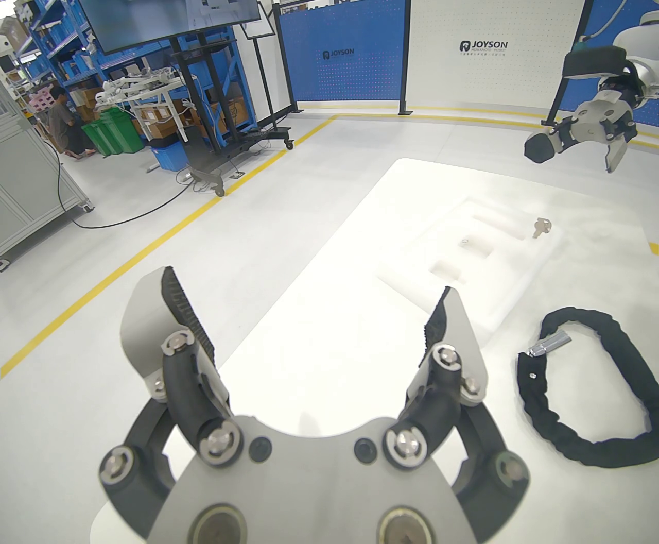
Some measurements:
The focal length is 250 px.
> Is pixel 338,119 farther from the camera than pixel 524,305, or is it the other way around?
pixel 338,119
> Can you measure pixel 200,481 to pixel 377,176 (feet)?
7 feet
> how far away is pixel 377,176 from the camera in this shot
I need it in feet.
6 feet
> Estimate the distance between the camera and pixel 223,200. I need it in feet.
7 feet
> Tell me how far it is between pixel 201,532 and pixel 338,119. I need it in feet.
12 feet
> What distance separates pixel 499,119 from the camera (feet)?
8 feet
> Distance from pixel 524,305 to pixel 499,119 (feet)?
10 feet
> Determine whether pixel 201,532 is positioned at a distance of less than 0.08 feet from the camera. Write 1 for yes and 0 for no.
0
